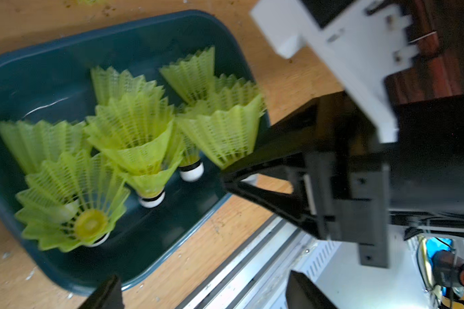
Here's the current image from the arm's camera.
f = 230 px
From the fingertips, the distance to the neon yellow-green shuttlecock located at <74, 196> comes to 12.6 centimetres.
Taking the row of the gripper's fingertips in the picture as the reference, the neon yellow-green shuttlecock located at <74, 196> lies above it.
